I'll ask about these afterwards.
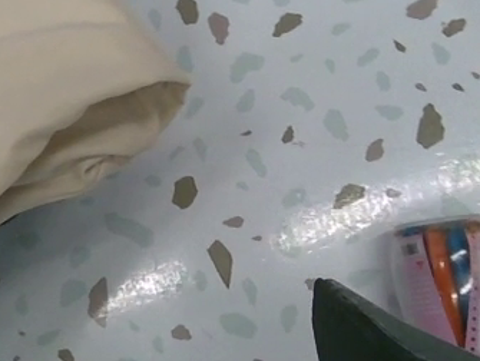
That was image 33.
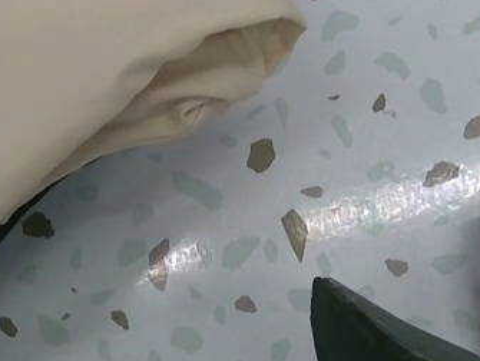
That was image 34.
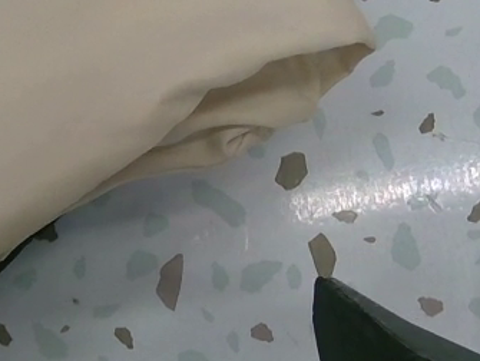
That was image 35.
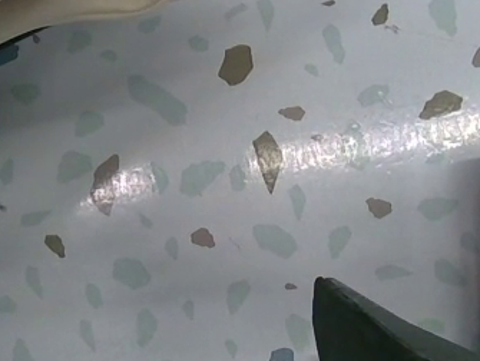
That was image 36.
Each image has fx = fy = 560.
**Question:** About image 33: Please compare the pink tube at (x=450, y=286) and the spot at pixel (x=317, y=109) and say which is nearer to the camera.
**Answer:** pink tube at (x=450, y=286)

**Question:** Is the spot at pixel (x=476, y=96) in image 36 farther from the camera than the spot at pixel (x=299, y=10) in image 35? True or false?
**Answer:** true

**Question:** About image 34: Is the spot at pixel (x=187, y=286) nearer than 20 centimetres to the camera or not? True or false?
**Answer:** false

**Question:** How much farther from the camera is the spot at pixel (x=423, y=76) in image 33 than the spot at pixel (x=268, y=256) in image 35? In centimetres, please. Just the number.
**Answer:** 5.3

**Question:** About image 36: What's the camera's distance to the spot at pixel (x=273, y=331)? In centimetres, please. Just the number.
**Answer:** 24.9

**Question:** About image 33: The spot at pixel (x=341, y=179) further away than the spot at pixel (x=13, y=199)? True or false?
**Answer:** true

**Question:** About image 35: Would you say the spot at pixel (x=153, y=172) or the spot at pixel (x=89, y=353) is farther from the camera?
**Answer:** spot at pixel (x=89, y=353)

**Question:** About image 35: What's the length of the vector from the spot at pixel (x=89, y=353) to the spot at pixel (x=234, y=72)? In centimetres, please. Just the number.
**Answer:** 18.9

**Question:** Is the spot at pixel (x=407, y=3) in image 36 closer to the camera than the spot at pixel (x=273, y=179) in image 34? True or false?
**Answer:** true

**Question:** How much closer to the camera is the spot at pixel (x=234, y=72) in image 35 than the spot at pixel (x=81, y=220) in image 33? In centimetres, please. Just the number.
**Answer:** 18.2

